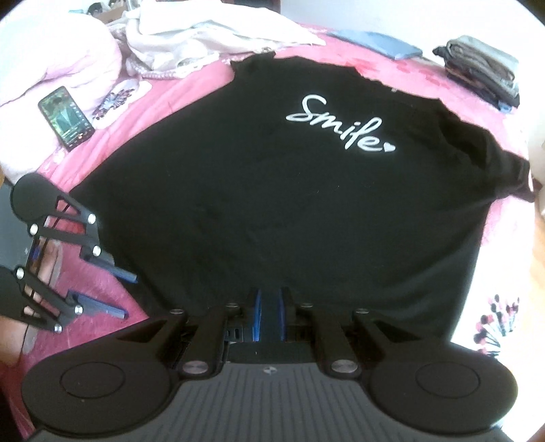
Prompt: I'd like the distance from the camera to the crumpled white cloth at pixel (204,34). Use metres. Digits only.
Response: 0.492

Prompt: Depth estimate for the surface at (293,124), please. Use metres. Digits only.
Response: 0.331

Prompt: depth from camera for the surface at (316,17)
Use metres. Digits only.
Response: 1.111

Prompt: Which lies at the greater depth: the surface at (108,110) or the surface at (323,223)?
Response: surface at (108,110)

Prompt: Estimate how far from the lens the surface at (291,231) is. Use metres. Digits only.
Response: 0.230

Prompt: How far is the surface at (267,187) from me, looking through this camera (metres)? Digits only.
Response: 0.264

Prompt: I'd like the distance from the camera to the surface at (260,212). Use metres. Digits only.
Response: 0.245

